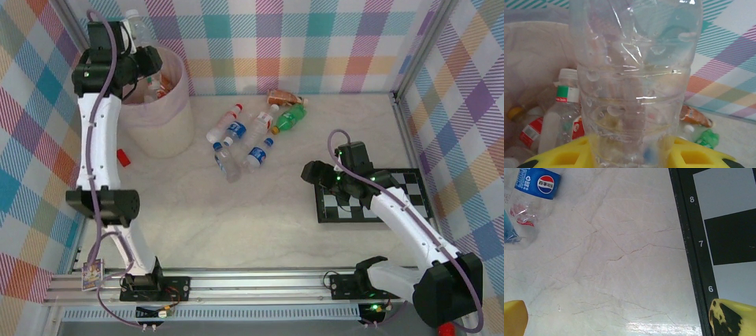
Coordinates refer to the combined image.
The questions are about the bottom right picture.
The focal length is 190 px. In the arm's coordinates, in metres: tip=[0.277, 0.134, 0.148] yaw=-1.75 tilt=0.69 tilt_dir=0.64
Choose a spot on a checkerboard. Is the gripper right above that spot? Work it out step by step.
Checkerboard: pixel (729, 197)
Where the gripper would land: (679, 269)
Offset right in the picture ≈ 0.049 m
Offset up in the picture ≈ 0.068 m
Picture right, in the arm's axes = (cos(yaw), sin(yaw)) = (cos(-1.75), sin(-1.75)) = (-0.178, -0.984)
Picture up, in the arm's axes = (-sin(yaw), cos(yaw)) = (0.984, -0.178)
Move = offset right × picture right + offset up × picture up = 0.049 × (-0.178, -0.984) + 0.068 × (0.984, -0.178) = (0.058, -0.060) m
Goal = tip + move = (0.277, 0.134) + (0.058, -0.060) = (0.335, 0.074) m
Length of the move = √(0.058² + (-0.060)²) = 0.083 m
Lined up (within 0.02 m)? 0.083 ≥ 0.02, so no
